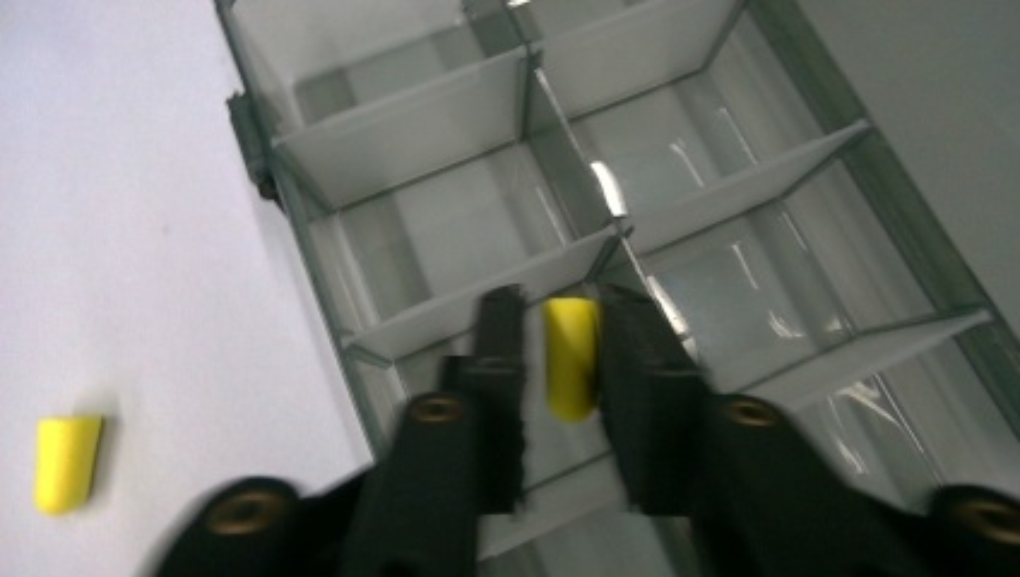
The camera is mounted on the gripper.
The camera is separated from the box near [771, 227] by 6.1 inches.
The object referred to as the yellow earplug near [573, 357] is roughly 0.9 inches long.
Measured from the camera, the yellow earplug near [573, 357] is 3.6 inches away.
